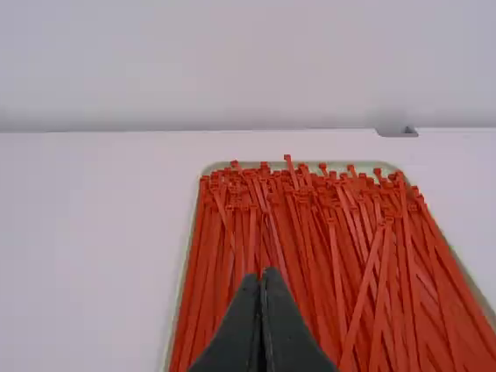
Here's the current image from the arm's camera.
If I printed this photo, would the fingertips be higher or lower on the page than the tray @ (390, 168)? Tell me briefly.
The fingertips are lower in the photo.

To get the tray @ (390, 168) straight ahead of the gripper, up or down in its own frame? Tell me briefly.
It's down.

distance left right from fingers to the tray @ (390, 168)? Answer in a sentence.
The left/right gap between the gripper fingers and the tray @ (390, 168) measures 17.5 cm to the right.

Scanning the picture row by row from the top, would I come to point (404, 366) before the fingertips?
No.

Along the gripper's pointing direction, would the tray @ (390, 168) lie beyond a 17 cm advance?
yes

